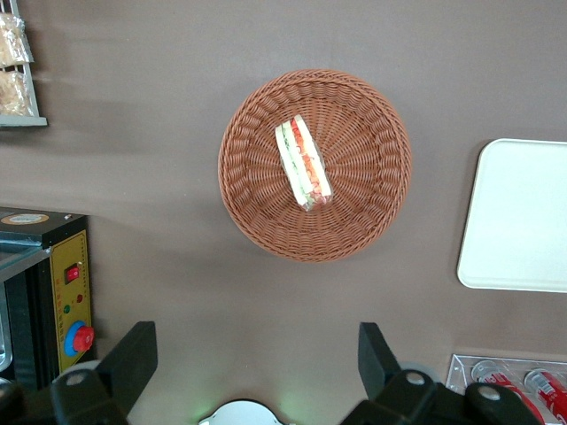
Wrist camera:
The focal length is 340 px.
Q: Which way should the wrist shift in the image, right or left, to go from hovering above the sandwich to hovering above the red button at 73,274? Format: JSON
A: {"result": "left"}
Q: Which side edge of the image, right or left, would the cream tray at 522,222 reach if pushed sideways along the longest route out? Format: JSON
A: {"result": "left"}
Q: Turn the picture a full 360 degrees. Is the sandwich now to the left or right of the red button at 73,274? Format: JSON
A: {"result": "right"}
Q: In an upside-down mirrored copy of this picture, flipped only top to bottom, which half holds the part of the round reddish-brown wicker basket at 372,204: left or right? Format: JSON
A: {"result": "right"}
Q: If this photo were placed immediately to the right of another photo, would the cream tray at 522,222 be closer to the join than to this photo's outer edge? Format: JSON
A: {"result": "no"}
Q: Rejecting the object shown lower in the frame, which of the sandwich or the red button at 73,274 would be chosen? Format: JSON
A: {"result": "the sandwich"}
